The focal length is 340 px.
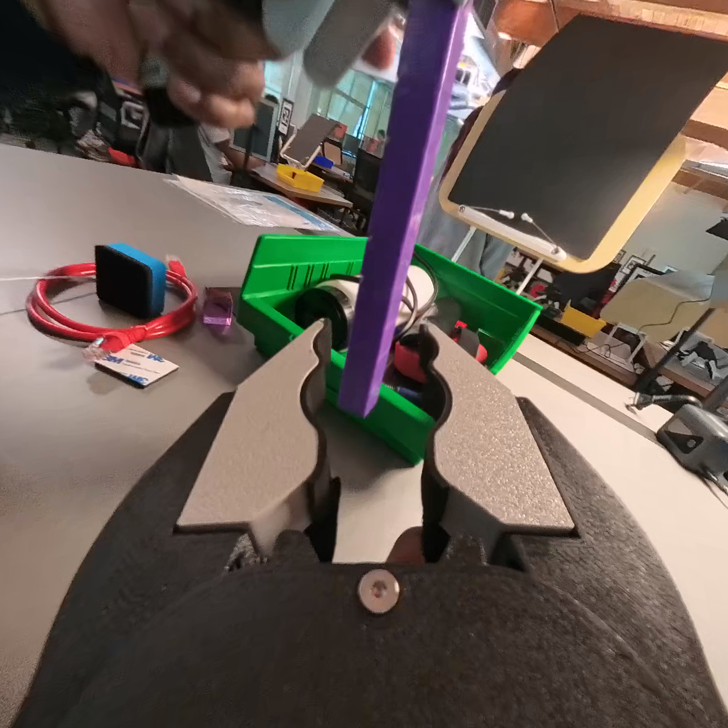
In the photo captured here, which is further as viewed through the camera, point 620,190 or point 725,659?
point 620,190

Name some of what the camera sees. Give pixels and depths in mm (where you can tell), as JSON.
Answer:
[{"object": "red cable", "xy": [107, 317]}, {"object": "green bin", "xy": [469, 291], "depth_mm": 462}, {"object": "blue-and-black eraser", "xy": [129, 278], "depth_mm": 288}, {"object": "small purple block", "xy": [218, 311], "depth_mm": 330}]

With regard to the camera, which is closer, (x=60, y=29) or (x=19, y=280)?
(x=60, y=29)

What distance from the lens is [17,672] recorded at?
0.404 feet

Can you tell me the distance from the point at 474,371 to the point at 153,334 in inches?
10.68

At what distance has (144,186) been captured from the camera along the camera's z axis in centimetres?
61.5

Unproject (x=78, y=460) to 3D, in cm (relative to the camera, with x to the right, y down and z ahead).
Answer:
(-15.1, 5.1, 18.8)

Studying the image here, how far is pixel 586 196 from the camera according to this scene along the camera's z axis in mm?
530

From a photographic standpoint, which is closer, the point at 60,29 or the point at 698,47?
the point at 60,29

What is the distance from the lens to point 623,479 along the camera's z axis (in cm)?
34.5

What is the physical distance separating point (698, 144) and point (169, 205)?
22.402 ft

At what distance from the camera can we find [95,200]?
488mm

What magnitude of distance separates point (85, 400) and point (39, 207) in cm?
35.2

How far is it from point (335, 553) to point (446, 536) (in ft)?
0.21

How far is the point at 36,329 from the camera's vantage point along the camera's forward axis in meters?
0.26

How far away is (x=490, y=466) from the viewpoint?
75mm

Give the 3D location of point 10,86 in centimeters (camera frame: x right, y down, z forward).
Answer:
(-16.5, -13.1, 16.5)

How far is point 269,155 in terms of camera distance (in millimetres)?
2052
